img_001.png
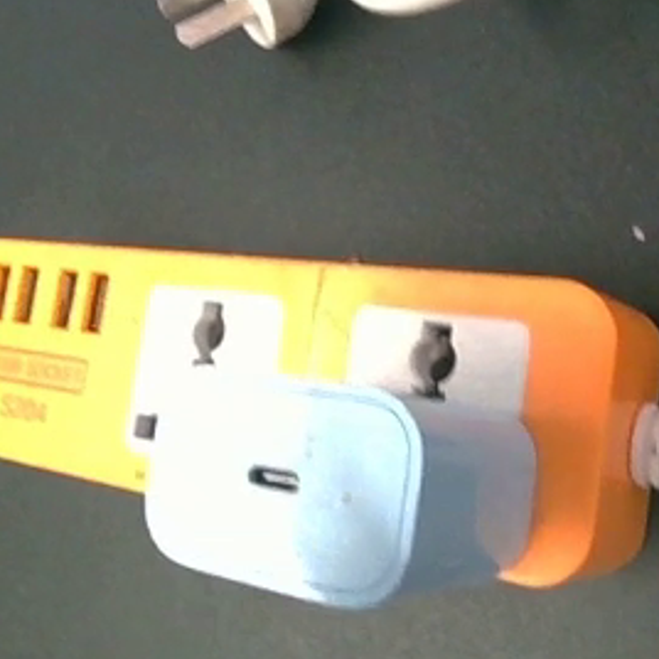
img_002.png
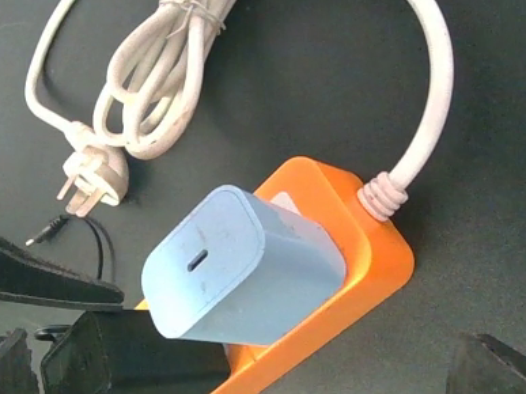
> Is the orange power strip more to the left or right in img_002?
Right
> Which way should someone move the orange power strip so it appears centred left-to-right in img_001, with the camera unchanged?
Right
